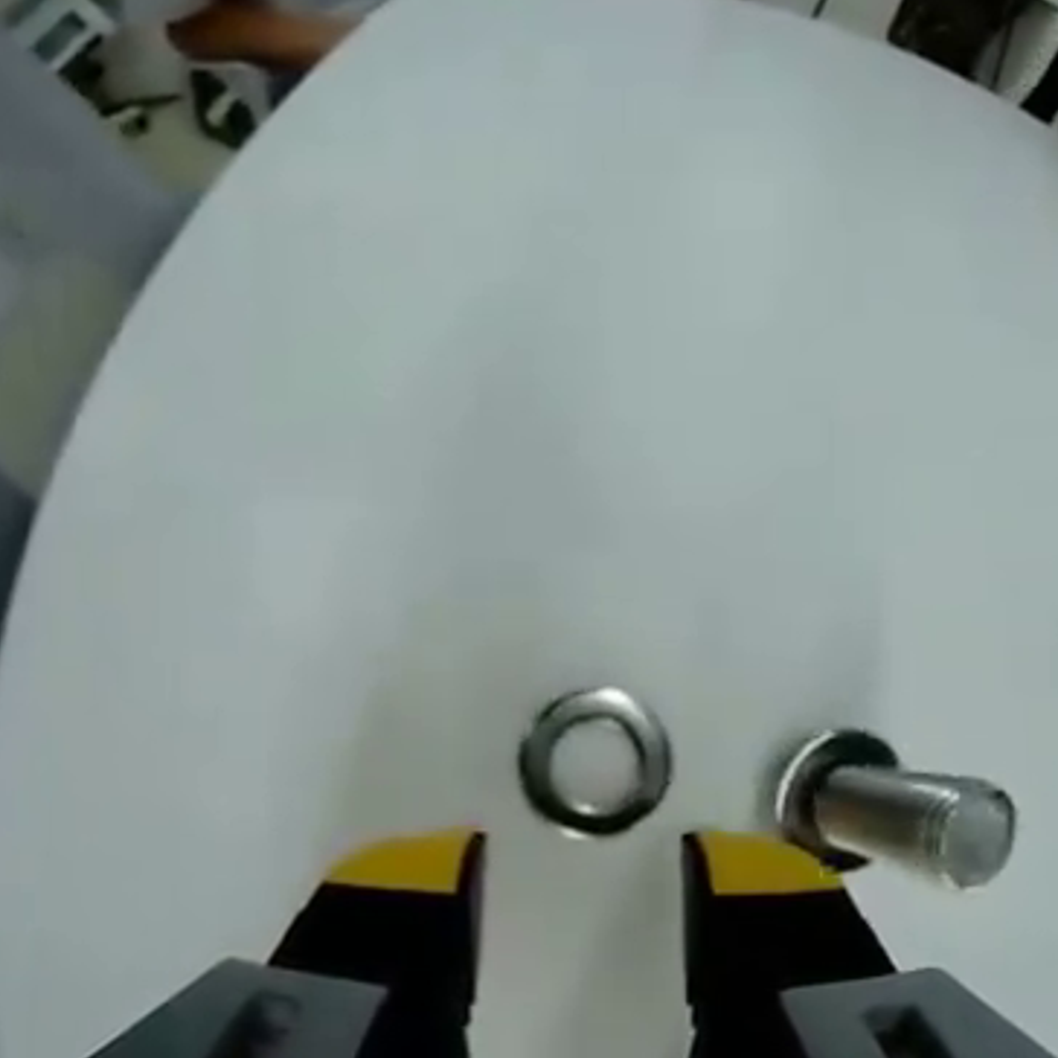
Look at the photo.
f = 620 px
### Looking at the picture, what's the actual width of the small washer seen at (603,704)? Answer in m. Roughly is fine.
Somewhere near 0.04 m.

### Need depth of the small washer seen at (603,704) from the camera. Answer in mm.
Maybe 143 mm.

